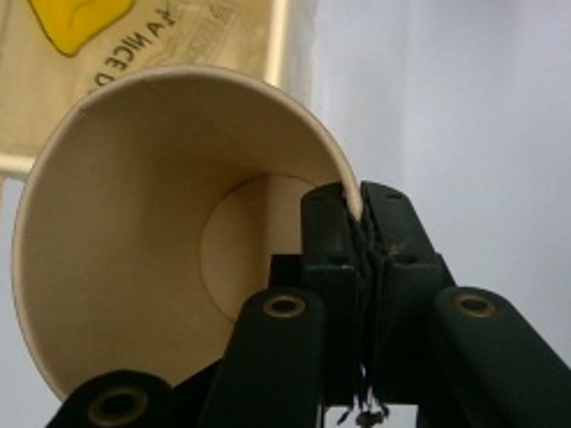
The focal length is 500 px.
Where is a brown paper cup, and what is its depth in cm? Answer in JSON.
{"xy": [186, 158], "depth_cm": 16.5}
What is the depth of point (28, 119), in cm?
27.9
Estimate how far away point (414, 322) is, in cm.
8.2
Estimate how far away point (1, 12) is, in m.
0.26
